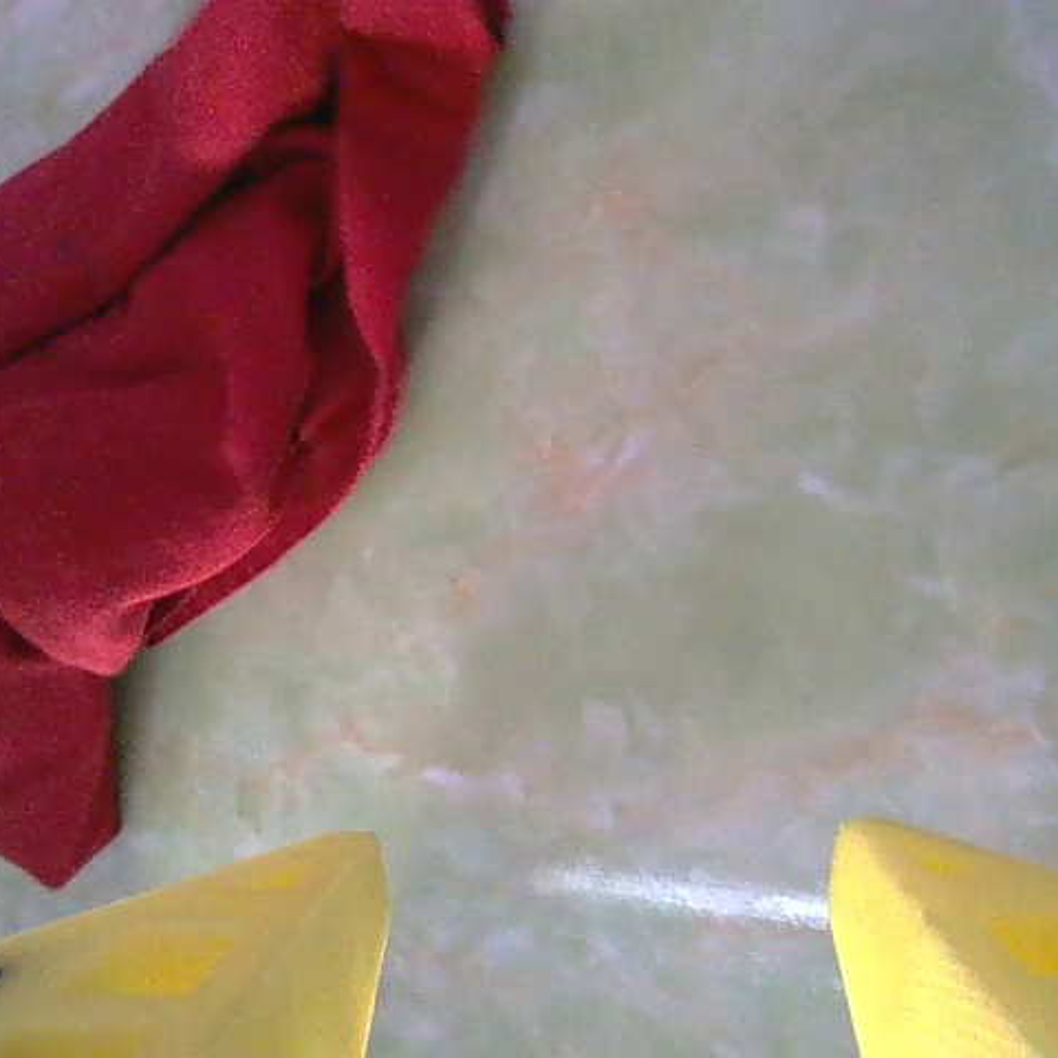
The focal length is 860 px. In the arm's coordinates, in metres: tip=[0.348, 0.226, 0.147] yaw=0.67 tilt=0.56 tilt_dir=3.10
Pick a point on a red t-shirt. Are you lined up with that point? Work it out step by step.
Red t-shirt: at (124, 419)
Going straight down, the gripper lands at: (833, 632)
Gap right in the image: about -0.191 m
Gap up in the image: about 0.060 m
Image right, in the arm's axes = (cos(yaw), sin(yaw)) = (cos(0.67), sin(0.67)) = (0.784, 0.621)
Image up, in the arm's axes = (-sin(yaw), cos(yaw)) = (-0.621, 0.784)
Move = gap right * image right + gap up * image up = -0.191 * (0.784, 0.621) + 0.060 * (-0.621, 0.784) = (-0.187, -0.072) m
New position = tip + move = (0.348, 0.226) + (-0.187, -0.072) = (0.161, 0.154) m
Length of the move = sqrt((-0.187)^2 + (-0.072)^2) = 0.200 m
Lined up (within 0.02 m)? 0.200 >= 0.02, so no
